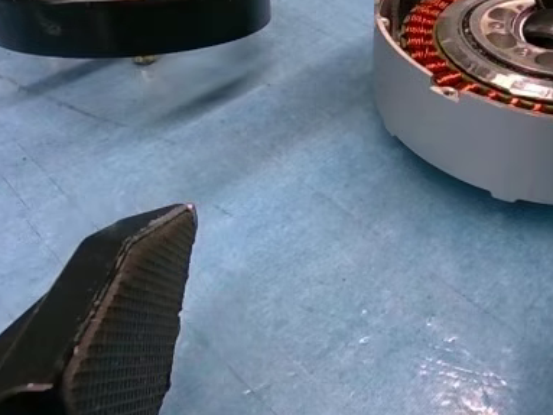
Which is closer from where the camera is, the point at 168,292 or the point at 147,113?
the point at 168,292

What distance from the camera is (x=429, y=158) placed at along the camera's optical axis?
133 millimetres

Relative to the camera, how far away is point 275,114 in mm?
163

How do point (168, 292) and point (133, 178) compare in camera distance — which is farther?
point (133, 178)

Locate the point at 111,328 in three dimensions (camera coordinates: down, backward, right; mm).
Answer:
(14, -70, -19)

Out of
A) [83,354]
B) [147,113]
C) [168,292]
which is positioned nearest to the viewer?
[83,354]

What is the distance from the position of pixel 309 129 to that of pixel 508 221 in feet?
0.194

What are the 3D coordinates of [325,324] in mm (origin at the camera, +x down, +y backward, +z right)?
(24, -116, 10)

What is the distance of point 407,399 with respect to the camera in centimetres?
10.4

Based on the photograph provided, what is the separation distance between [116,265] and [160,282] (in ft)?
0.047

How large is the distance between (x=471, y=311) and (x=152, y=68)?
0.122 meters

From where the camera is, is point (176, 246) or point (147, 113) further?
point (147, 113)

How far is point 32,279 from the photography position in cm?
12.8

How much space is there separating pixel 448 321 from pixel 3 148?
0.402 feet

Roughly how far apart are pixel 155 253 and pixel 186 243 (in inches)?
0.60

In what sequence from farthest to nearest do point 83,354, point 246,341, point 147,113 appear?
point 147,113 → point 246,341 → point 83,354

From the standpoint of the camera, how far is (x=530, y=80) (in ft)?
0.411

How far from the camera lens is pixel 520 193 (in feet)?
0.399

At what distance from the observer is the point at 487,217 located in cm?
13.2

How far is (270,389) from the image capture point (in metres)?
0.107

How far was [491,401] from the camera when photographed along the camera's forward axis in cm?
10.2

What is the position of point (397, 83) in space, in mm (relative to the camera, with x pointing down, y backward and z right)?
(-29, -131, 29)
